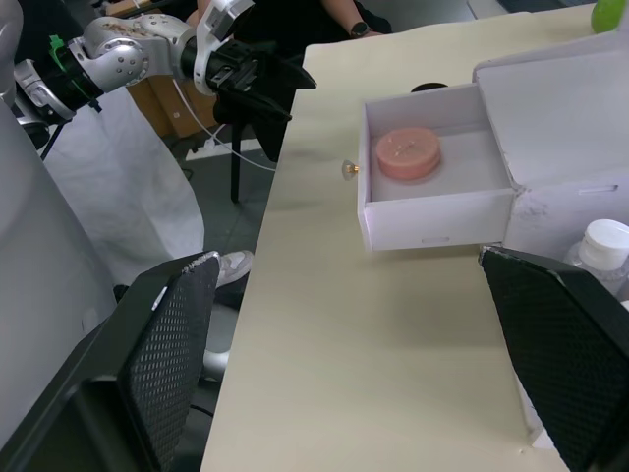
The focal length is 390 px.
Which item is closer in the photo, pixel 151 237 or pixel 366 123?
pixel 366 123

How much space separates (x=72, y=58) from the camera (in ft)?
1.23

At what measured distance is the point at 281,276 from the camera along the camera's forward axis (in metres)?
0.37

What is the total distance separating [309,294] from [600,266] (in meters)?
0.22

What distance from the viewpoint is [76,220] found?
310 mm

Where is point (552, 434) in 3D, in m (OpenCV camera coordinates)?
(0.046, 0.039, 0.074)

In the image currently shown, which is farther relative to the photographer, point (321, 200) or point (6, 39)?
point (321, 200)

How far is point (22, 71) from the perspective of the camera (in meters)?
0.37

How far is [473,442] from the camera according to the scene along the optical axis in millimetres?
248

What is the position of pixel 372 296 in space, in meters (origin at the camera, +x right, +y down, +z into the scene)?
(0.049, 0.056, 0.337)

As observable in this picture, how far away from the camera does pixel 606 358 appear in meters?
0.06

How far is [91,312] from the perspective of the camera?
0.30m

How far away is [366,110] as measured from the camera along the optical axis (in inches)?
13.94

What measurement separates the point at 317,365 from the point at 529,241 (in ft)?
0.58

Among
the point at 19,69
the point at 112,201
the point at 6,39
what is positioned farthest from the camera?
the point at 112,201

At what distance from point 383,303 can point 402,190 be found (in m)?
0.10

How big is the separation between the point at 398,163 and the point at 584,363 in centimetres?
27.1

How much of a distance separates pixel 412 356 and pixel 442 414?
46 mm

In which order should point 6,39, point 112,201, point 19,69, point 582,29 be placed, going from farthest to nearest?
point 112,201, point 582,29, point 19,69, point 6,39

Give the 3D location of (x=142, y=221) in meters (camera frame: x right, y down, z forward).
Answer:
(-0.405, -0.025, 0.897)

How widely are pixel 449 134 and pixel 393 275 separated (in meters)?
0.14

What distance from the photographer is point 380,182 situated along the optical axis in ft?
1.10
